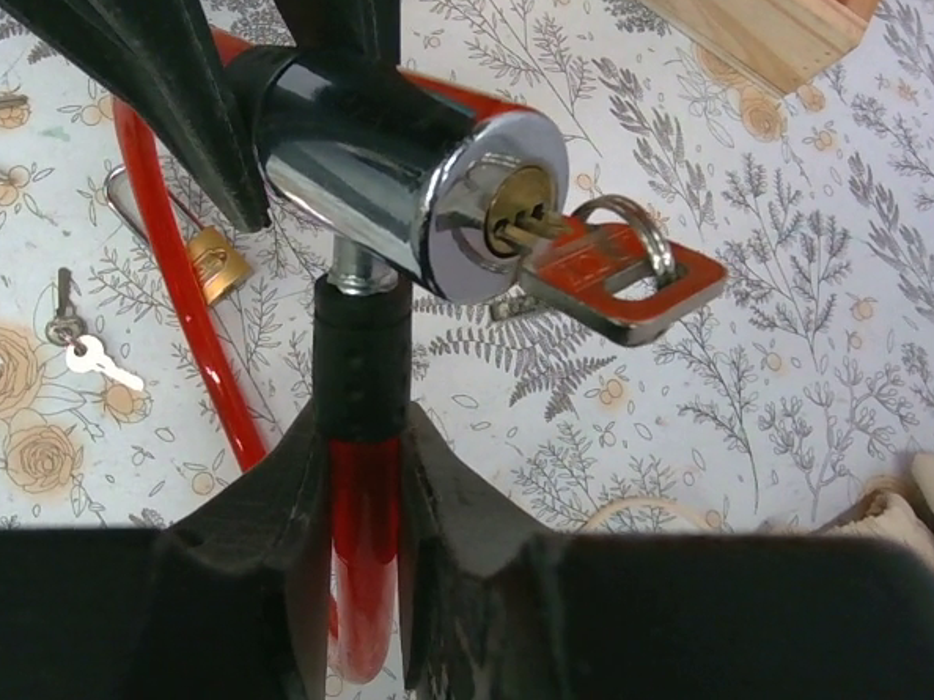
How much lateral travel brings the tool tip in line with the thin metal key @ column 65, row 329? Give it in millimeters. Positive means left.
127
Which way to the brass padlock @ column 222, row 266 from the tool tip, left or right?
left
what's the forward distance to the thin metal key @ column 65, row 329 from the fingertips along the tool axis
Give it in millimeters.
101
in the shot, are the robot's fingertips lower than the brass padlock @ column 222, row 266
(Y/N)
Y
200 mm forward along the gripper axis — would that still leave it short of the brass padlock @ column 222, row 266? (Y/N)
N
